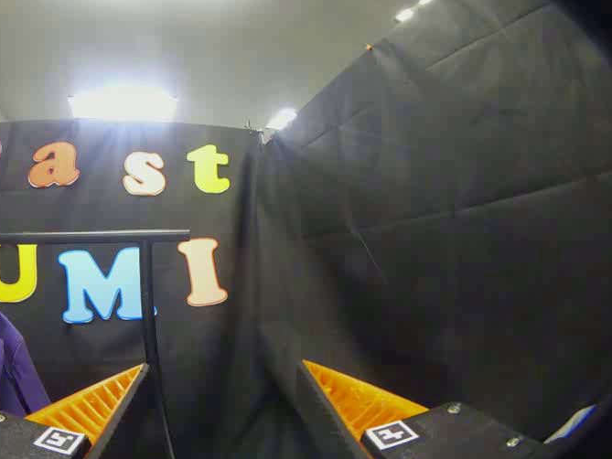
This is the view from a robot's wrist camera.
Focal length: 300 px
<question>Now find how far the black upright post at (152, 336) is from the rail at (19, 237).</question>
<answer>My estimate is 22.7 cm.</answer>
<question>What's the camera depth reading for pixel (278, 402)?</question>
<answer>The depth is 100.4 cm.</answer>
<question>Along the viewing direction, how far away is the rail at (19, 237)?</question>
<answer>Approximately 23.0 cm.</answer>
